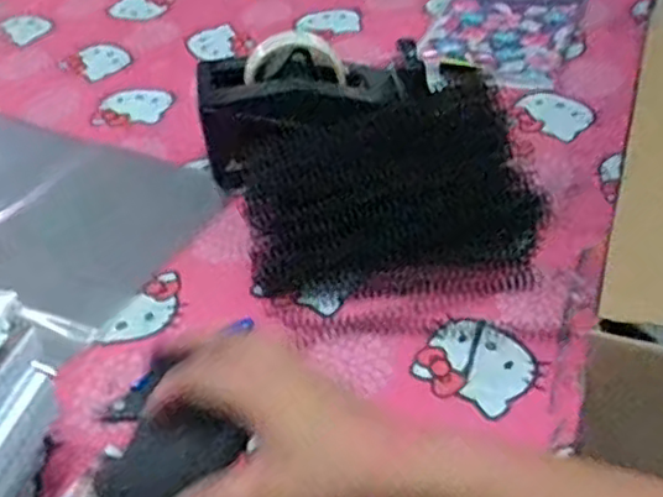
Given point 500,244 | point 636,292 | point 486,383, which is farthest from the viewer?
point 636,292

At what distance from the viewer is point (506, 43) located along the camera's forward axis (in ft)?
2.88

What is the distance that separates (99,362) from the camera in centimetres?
59.6

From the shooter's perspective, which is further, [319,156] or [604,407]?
[319,156]

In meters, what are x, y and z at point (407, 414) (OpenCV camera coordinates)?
(0.051, 0.112, 0.544)

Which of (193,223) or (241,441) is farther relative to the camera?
(193,223)

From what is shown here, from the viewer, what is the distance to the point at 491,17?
94.1 cm

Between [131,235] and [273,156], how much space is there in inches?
5.49

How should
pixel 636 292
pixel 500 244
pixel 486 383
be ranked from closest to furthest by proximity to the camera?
pixel 486 383 → pixel 500 244 → pixel 636 292

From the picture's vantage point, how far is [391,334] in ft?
1.95

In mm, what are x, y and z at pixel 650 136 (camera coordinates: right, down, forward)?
(399, -140, 1008)

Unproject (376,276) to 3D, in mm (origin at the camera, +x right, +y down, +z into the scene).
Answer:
(35, 22, 627)

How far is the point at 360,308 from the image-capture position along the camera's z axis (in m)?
0.61

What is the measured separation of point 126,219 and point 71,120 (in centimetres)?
20.4

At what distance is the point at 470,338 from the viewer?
0.58m

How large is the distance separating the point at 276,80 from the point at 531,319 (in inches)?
11.48

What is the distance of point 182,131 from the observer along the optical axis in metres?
0.81

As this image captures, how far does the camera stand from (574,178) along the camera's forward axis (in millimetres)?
702

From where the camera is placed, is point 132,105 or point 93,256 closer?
point 93,256

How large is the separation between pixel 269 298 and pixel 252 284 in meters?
0.02

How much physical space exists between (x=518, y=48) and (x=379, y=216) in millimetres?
323

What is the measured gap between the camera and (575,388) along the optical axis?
0.54 meters

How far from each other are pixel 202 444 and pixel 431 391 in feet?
0.69
